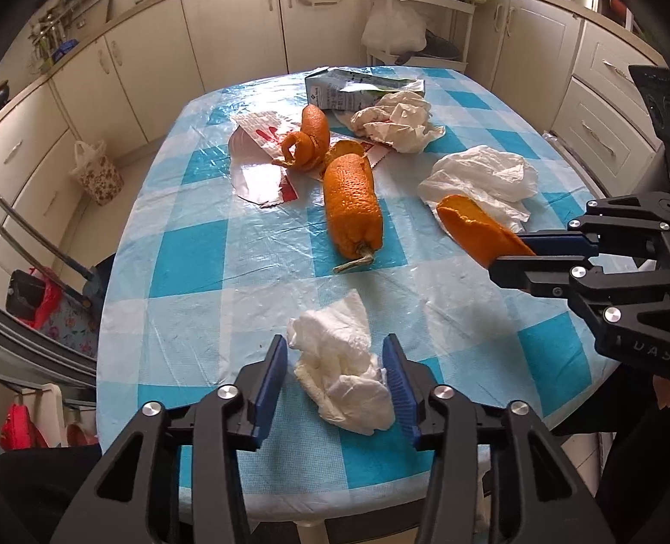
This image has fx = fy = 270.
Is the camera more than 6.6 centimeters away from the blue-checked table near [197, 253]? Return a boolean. true
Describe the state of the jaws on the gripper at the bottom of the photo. Open
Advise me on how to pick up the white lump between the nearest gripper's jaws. Close the jaws gently around its middle.
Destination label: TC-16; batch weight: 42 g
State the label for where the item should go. The item should go to the place labelled TC-16.
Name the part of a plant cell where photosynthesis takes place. The chloroplast
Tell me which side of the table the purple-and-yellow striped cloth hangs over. The cloth on the table is checked in blue and white, not striped in purple and yellow.
